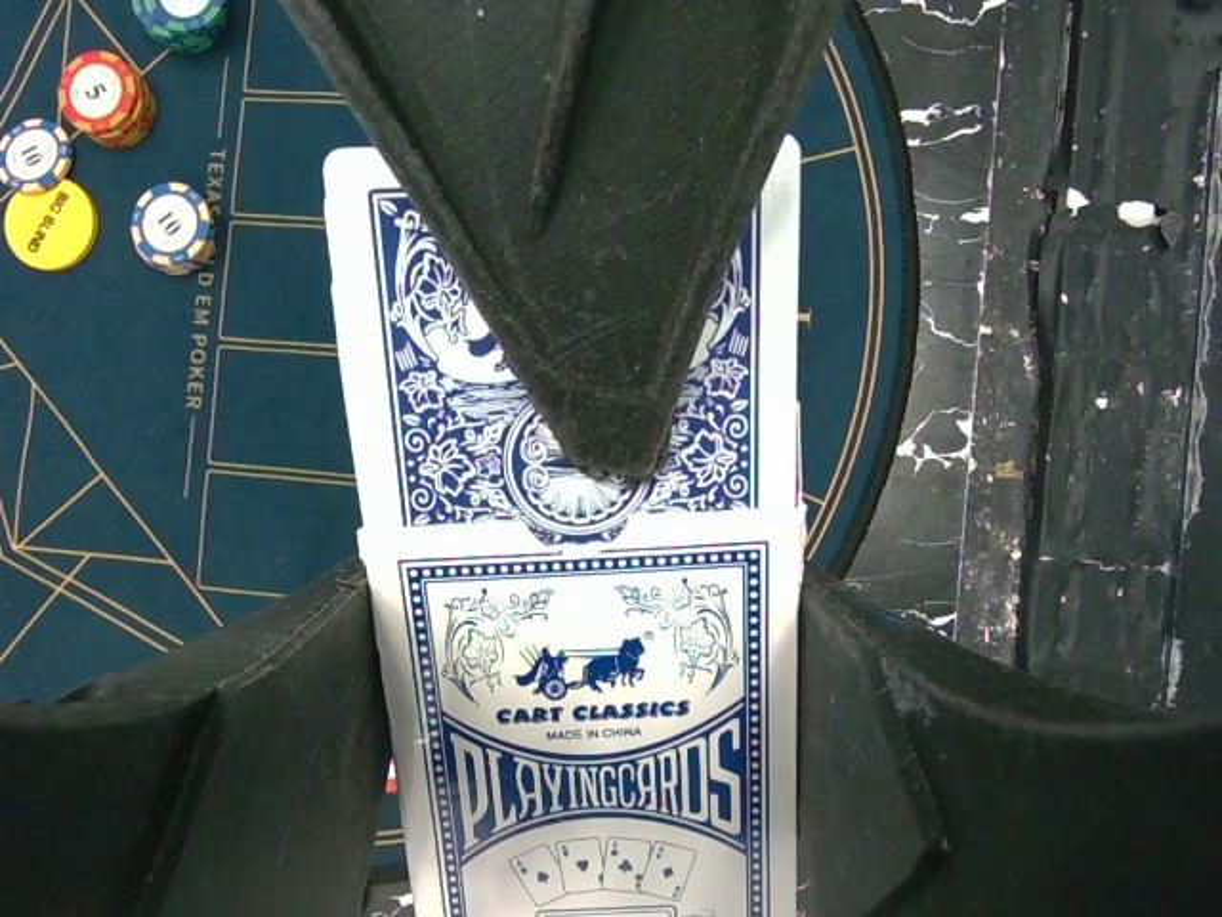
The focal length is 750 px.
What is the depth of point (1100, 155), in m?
0.35
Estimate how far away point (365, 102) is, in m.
0.08
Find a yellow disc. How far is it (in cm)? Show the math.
Pixel: (48, 228)
Edges: (42, 195), (64, 268)
Apparent size = sqrt((64 - 42)^2 + (268 - 195)^2) = 76 px
True size ≈ 3.9 cm
Depth = focal length * true size / apparent size = 750 * 3.9 / 76 = 38.5 cm
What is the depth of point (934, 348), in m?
0.35
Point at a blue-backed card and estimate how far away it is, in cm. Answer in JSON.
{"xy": [451, 440], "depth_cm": 11.5}
